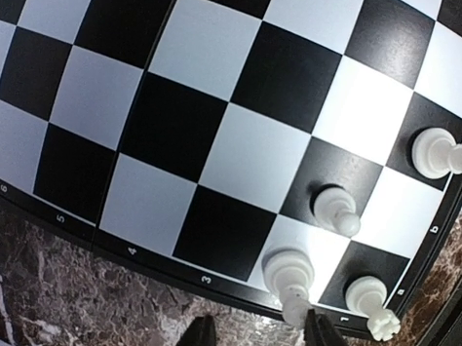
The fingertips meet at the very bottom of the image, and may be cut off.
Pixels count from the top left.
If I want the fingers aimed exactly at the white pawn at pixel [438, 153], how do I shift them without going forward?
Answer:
right: 2.6 in / up: 1.6 in
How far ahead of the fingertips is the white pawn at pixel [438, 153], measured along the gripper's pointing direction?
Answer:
roughly 1.5 in
